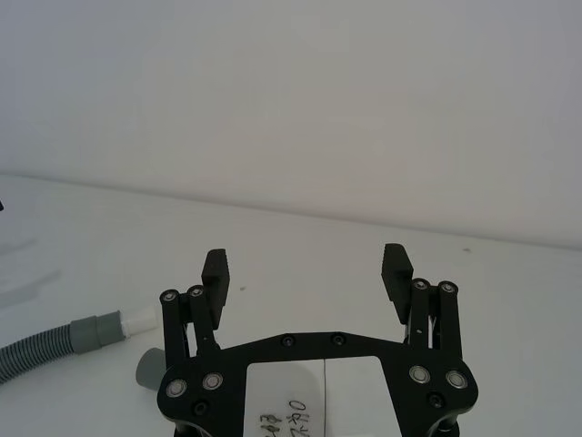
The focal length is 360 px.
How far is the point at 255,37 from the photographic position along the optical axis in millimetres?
375

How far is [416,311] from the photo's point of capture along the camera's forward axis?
0.447 feet

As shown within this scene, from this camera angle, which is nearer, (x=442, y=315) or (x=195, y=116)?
(x=442, y=315)

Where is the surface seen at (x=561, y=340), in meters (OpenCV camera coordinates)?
(0.247, 0.112, 0.325)

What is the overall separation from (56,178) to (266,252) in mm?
390

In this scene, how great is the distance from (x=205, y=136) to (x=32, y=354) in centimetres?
29.6

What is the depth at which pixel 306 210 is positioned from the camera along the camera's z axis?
0.479 metres

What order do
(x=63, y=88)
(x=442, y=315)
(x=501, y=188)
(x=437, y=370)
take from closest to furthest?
(x=437, y=370), (x=442, y=315), (x=501, y=188), (x=63, y=88)

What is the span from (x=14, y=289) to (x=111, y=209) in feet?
0.499

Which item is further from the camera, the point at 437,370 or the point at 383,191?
the point at 383,191

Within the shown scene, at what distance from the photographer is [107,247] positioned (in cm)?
40.8

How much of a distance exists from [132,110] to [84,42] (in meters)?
0.092

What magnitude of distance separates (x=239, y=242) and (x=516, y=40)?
34.4 centimetres

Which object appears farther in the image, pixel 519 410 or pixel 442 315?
pixel 519 410

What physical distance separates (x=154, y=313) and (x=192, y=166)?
0.236 meters

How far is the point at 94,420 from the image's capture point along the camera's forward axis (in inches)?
9.97

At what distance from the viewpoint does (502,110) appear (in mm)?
352

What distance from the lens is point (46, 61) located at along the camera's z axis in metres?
0.453

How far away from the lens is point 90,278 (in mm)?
366

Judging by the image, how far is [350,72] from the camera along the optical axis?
36.7 cm

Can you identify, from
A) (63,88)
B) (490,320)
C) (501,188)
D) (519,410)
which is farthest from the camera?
(63,88)

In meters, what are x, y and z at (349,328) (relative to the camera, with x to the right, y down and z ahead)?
(0.053, 0.102, 0.332)

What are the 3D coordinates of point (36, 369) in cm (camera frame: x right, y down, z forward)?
(-20.4, 12.1, 28.3)
